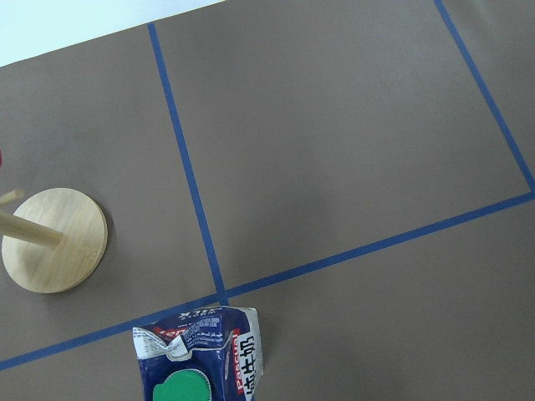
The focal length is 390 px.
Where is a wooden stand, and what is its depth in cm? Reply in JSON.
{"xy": [54, 241], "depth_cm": 45.8}
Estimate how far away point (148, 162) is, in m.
0.504
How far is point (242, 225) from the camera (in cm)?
47.7
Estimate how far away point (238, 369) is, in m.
0.299
